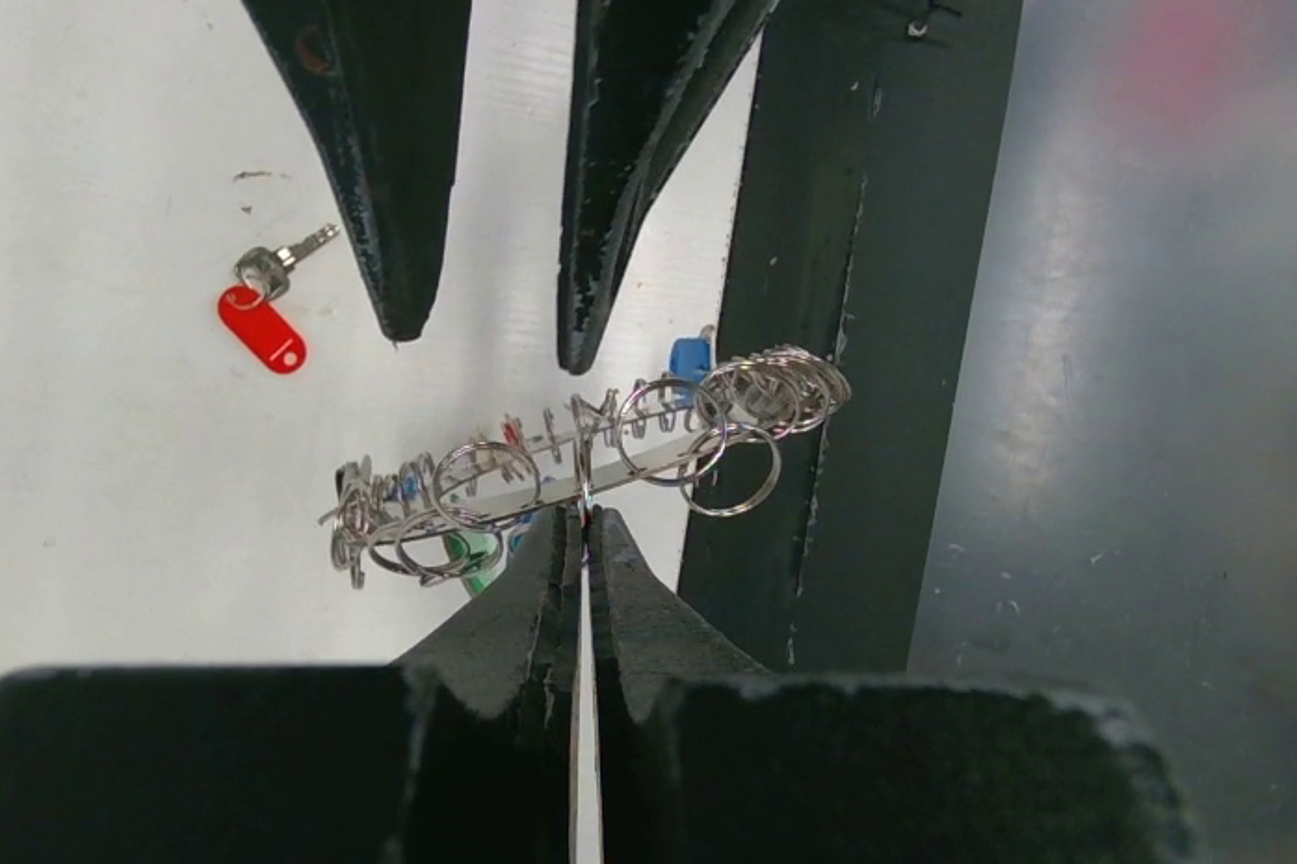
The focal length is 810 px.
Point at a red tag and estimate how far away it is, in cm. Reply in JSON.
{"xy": [253, 320], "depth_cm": 38.0}
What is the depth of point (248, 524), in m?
0.391
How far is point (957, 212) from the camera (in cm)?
40.1
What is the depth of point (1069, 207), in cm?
40.7
